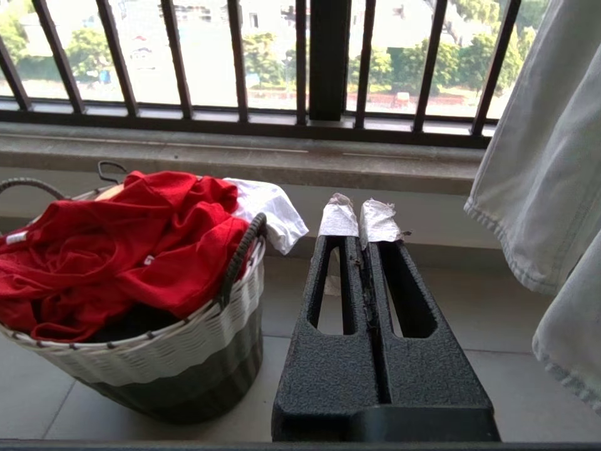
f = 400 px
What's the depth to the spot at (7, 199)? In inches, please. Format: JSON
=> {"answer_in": 43.1}
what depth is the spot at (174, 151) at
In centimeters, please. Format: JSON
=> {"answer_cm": 96.0}
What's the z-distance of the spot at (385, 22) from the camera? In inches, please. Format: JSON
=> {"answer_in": 31.9}
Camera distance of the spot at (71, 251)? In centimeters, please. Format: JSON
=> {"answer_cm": 53.4}
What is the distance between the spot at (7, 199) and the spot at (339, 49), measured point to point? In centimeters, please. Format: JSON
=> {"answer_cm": 93.2}
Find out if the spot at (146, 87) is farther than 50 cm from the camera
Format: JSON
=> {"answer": true}
